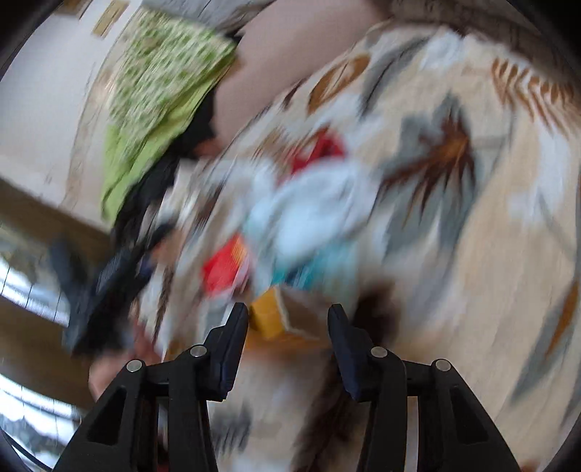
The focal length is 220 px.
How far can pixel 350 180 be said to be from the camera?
142 mm

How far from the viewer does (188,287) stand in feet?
1.077

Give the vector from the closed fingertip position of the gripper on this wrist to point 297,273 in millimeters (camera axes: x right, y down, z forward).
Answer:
(7, -19, 44)

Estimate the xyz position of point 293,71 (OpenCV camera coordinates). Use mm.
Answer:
(16, -397, 375)

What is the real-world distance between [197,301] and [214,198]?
0.629 ft

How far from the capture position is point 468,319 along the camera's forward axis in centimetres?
9.0

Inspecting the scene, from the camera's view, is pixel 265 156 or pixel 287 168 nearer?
pixel 287 168

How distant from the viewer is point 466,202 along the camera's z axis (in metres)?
0.114

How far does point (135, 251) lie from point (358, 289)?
0.626 feet

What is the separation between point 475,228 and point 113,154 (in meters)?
0.945

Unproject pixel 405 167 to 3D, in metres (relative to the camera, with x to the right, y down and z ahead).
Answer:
(0.099, -0.070, 0.158)

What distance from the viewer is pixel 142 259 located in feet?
0.600

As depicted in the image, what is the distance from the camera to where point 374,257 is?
6.03 inches

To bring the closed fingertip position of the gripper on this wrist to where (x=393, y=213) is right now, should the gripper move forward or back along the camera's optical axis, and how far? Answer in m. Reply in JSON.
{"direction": "forward", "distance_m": 0.025}

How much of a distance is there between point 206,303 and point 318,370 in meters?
0.187

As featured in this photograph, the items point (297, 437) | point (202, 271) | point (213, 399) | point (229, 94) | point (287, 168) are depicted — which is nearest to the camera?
point (213, 399)

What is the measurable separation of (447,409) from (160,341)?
422mm

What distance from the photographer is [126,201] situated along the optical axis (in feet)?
1.759

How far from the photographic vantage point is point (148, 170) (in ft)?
1.630

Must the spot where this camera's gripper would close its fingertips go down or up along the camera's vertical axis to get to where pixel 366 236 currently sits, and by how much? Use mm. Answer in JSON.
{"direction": "up", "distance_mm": 47}

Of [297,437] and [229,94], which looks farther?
[229,94]

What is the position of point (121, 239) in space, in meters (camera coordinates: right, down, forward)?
(-0.603, -0.042, 0.649)

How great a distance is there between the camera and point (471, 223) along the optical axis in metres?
0.104

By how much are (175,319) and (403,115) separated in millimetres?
417

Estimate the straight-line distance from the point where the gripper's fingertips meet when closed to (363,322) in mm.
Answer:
53

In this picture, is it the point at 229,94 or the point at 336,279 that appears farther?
the point at 229,94

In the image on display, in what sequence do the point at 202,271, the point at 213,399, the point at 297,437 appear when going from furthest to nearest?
the point at 202,271 > the point at 297,437 > the point at 213,399
